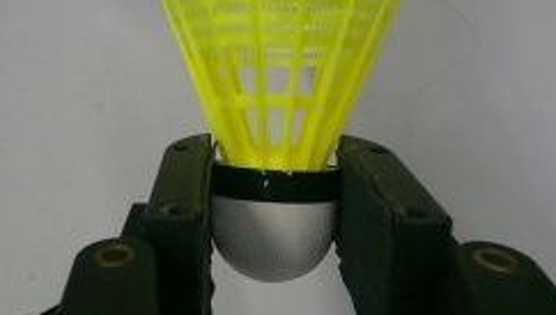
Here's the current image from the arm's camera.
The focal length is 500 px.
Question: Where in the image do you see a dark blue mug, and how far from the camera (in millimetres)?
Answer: This photo doesn't show any dark blue mug.

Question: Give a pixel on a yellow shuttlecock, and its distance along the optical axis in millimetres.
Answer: (288, 24), 76 millimetres

